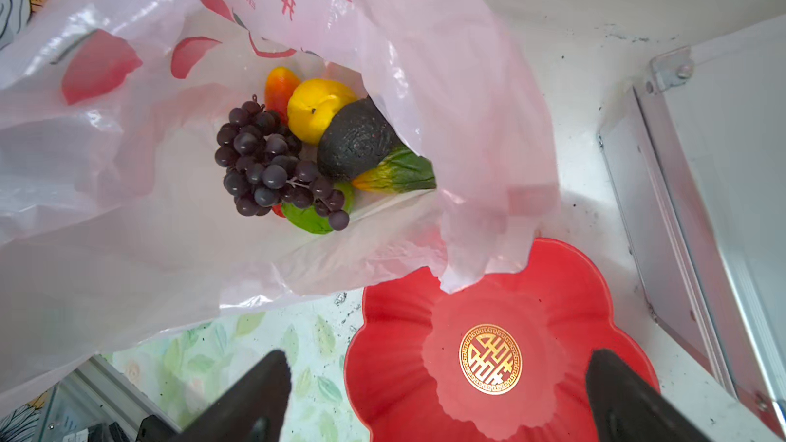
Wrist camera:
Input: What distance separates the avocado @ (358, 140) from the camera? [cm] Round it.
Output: 29 cm
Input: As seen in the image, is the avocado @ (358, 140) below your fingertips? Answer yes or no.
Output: No
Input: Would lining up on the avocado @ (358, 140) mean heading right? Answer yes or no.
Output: No
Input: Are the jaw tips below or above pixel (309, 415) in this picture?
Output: Above
